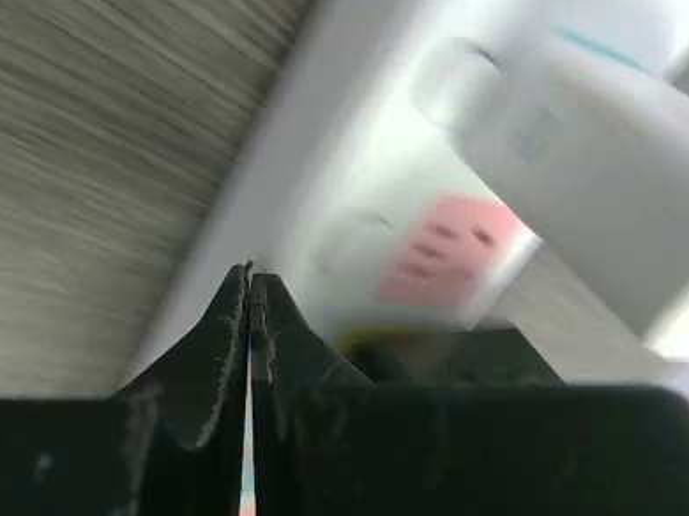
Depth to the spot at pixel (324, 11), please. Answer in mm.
138 millimetres
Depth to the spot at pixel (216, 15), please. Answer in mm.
129 millimetres
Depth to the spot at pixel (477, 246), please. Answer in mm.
176 millimetres
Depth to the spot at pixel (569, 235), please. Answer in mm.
124 millimetres
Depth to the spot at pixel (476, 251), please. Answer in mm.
177 millimetres
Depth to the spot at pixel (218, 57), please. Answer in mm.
136 millimetres
